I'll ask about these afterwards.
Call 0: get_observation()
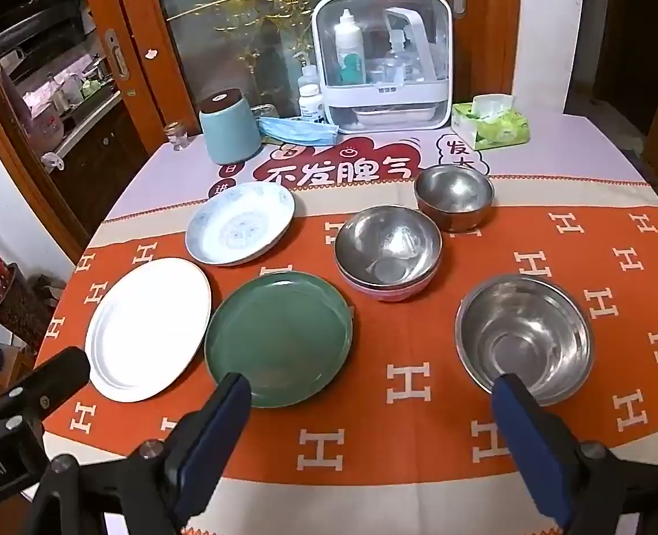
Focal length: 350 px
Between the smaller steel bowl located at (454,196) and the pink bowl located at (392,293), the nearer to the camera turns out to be the pink bowl.
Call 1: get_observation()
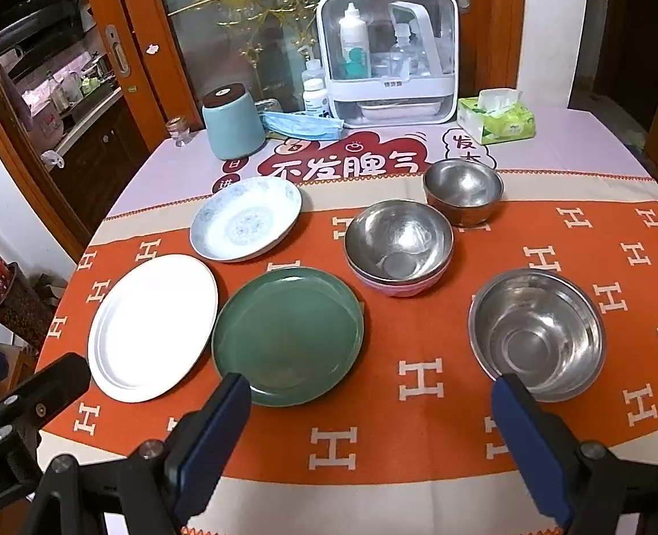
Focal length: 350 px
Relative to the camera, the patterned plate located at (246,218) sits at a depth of 534 millimeters.
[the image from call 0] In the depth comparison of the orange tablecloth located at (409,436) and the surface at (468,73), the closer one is the orange tablecloth located at (409,436).
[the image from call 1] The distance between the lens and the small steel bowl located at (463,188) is 456 millimeters.
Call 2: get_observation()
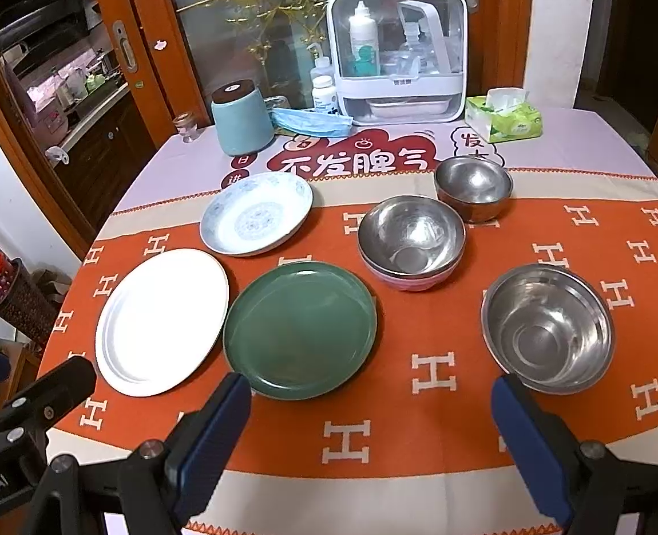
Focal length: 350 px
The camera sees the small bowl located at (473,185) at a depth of 456 millimeters.
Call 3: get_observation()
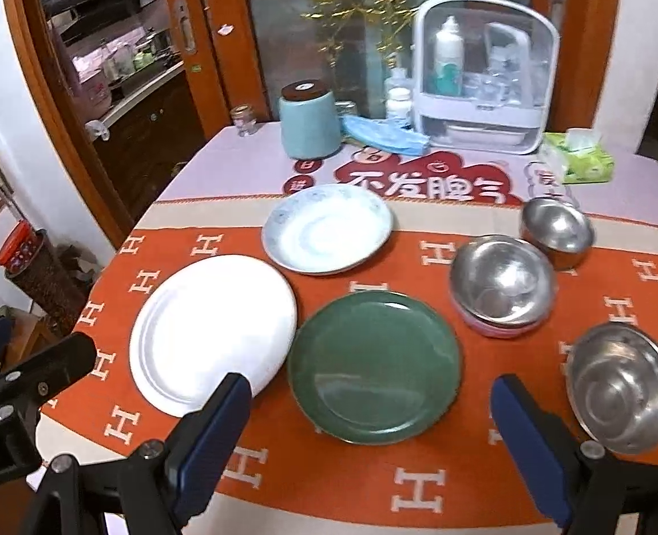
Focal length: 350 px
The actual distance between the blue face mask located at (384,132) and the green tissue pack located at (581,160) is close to 373 millimeters.
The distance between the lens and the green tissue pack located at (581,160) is 486 millimeters.
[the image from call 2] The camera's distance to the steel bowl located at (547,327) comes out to 333 millimeters.
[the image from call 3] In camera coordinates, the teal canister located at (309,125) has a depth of 591 millimeters.
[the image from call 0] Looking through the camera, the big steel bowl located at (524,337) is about 340 millimeters away.
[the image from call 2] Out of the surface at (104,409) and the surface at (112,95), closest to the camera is the surface at (104,409).
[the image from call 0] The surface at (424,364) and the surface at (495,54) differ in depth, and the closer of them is the surface at (424,364).
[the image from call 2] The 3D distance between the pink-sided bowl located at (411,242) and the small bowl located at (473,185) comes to 145 millimeters.
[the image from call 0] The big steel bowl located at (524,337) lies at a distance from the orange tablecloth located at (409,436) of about 169 millimeters.
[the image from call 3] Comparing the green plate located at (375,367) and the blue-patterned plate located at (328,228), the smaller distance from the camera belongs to the green plate.
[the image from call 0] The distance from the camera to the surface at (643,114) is 1745 millimeters.
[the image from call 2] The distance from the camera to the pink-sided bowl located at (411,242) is 407 millimeters.
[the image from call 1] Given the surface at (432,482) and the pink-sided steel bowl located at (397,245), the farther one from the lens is the pink-sided steel bowl located at (397,245).
